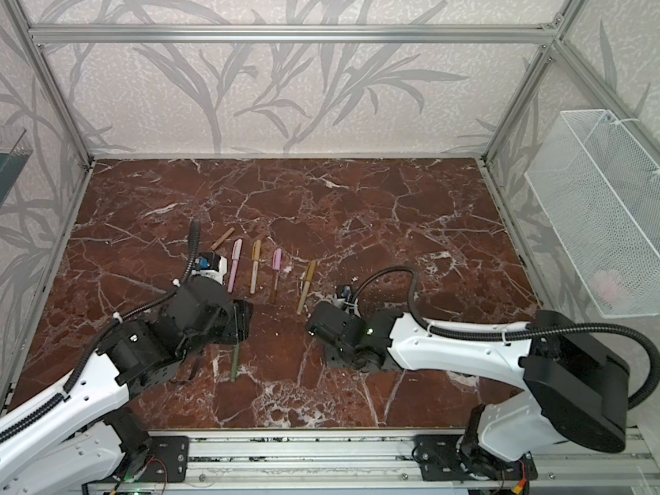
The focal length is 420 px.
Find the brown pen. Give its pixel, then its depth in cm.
(228, 233), 106.8 cm
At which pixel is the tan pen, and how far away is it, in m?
(257, 245), 1.038 m
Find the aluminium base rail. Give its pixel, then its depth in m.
(377, 461), 0.766 m
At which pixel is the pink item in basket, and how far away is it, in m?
(604, 284), 0.748 m
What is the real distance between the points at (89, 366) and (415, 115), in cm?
101.5
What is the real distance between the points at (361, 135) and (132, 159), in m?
0.67
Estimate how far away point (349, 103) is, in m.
1.15
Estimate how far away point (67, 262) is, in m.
1.02
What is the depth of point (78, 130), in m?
1.19
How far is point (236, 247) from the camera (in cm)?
103.4
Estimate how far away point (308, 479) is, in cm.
74.1
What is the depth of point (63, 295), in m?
0.96
